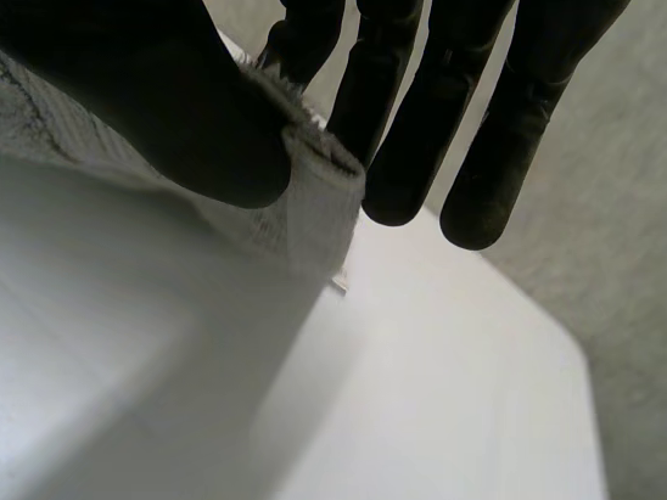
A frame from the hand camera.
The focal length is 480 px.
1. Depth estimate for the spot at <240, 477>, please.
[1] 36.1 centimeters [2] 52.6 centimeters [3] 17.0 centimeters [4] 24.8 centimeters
[4] 24.8 centimeters
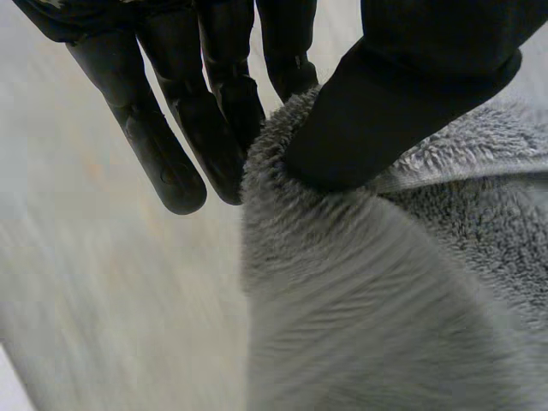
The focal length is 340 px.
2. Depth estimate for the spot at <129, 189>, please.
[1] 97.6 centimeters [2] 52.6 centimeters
[2] 52.6 centimeters
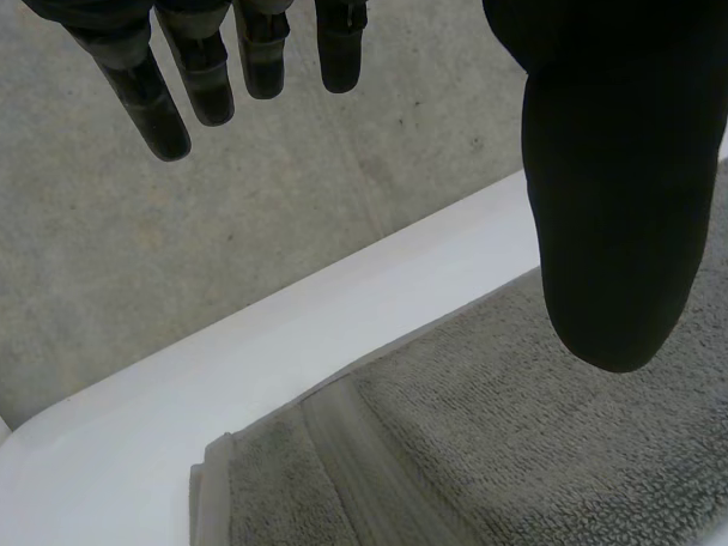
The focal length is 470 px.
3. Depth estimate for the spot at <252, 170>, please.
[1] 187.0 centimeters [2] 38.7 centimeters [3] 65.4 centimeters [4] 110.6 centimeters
[3] 65.4 centimeters
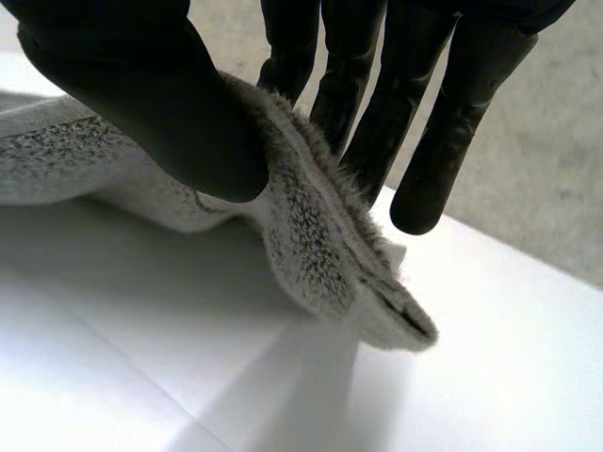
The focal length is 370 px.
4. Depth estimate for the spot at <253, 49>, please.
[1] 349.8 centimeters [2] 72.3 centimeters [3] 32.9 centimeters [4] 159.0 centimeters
[2] 72.3 centimeters
